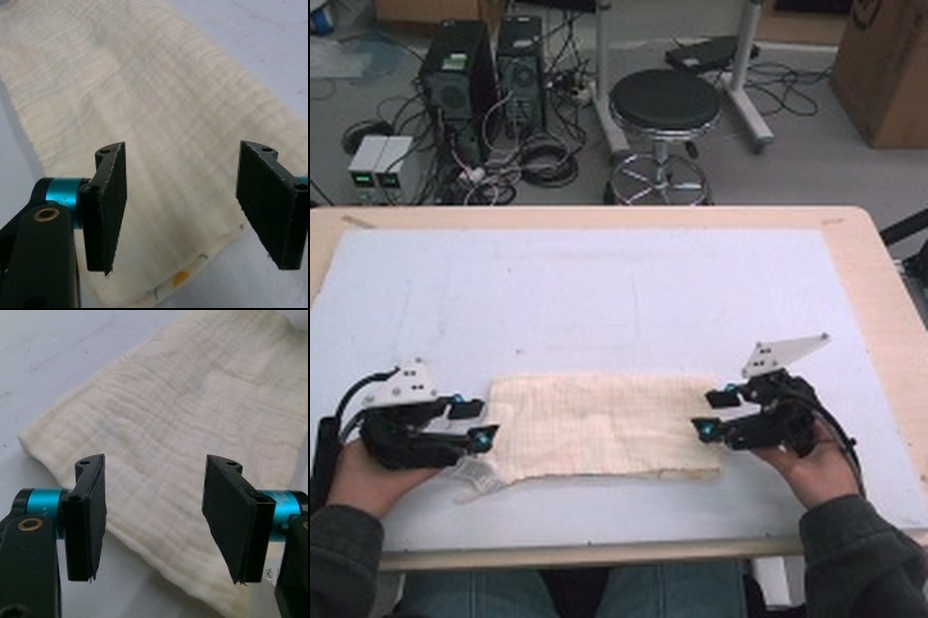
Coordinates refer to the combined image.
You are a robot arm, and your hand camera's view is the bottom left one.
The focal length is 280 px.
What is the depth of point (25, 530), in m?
0.065
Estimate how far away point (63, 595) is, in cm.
12.0
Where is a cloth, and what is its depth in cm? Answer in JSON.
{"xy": [190, 426], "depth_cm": 18.7}
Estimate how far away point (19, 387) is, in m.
0.196
